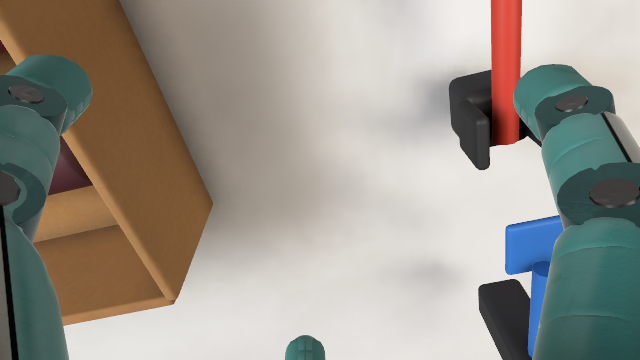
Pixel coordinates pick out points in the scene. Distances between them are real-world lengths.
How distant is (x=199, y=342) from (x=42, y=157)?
0.63m

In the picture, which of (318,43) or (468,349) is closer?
(318,43)

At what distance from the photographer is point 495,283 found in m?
0.46

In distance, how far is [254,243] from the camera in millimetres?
532

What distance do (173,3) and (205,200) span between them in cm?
21.8

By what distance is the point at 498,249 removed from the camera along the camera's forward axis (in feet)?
1.80

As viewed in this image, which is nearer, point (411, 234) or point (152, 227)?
point (152, 227)

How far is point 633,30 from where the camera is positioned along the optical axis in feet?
1.31

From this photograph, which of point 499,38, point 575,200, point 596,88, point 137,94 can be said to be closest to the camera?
point 575,200

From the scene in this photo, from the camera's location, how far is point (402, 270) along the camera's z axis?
56.5 centimetres

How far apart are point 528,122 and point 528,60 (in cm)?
36.1

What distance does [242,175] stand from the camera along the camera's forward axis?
47.6cm

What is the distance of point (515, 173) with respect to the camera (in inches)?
19.08

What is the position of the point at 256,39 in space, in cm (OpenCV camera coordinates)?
(-6.5, -14.4, 39.5)

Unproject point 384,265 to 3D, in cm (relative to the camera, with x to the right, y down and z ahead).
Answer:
(9.4, 12.4, 55.9)

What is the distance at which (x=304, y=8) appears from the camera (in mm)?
381

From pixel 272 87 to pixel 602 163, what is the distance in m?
0.37

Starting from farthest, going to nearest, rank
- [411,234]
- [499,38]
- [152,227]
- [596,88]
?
[411,234]
[152,227]
[499,38]
[596,88]

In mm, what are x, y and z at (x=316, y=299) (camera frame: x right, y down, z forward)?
(-5, 183, 592)

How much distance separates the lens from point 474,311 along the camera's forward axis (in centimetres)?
61.4

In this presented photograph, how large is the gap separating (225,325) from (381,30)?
495 mm

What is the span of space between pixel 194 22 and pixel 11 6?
0.17m

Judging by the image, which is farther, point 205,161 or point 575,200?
point 205,161
